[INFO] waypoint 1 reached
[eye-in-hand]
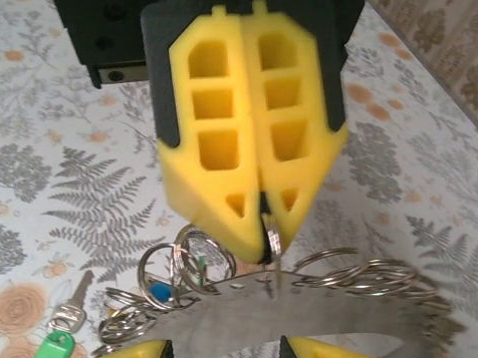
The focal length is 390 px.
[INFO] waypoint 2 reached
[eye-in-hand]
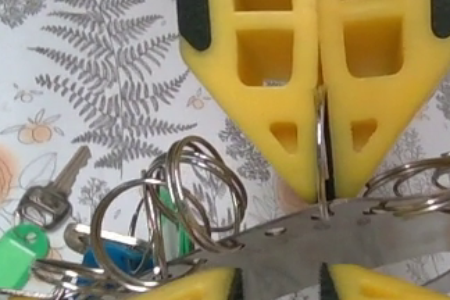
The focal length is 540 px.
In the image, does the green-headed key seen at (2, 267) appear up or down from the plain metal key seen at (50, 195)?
down
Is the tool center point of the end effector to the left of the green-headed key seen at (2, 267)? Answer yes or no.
no
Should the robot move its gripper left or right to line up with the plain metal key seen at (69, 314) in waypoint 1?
left
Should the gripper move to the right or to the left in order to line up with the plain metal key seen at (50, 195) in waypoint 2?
left
